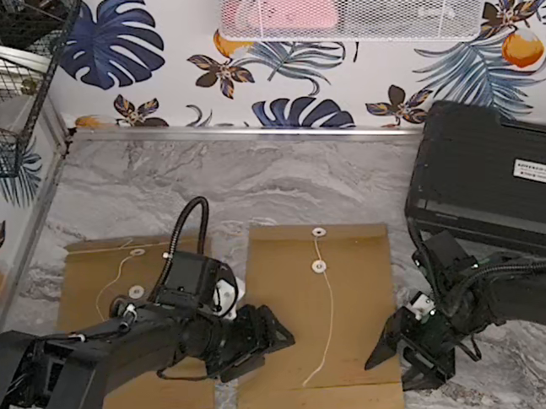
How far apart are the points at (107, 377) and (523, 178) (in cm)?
78.7
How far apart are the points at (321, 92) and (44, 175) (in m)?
0.568
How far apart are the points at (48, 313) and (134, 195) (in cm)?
26.1
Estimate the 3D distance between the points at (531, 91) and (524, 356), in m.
0.527
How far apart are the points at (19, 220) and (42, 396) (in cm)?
72.1
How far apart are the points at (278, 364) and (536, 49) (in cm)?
71.2
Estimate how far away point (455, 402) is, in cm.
90.7
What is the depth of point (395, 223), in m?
1.106
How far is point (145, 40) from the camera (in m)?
1.122
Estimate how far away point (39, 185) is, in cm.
121.5
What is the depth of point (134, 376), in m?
0.605
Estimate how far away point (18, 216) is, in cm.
114.2
